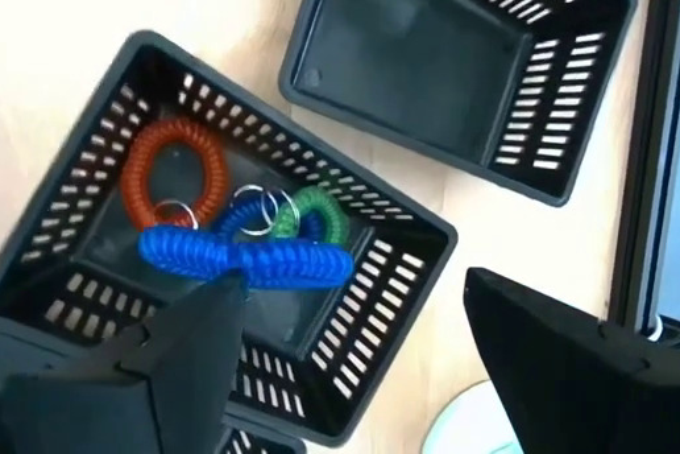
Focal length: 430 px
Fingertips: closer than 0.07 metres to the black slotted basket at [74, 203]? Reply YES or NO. NO
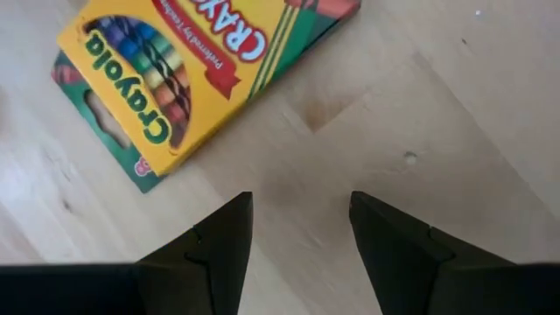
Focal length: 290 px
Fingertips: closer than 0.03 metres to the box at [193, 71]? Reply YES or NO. NO
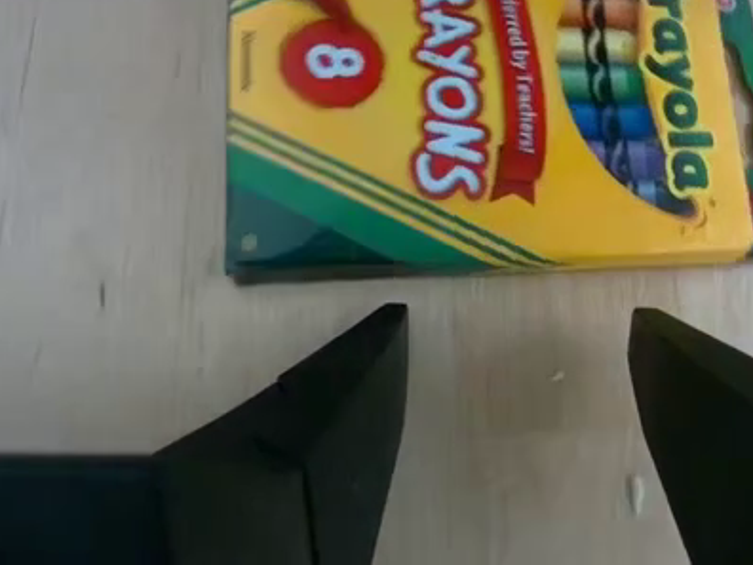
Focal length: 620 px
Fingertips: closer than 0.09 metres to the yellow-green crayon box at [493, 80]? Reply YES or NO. YES
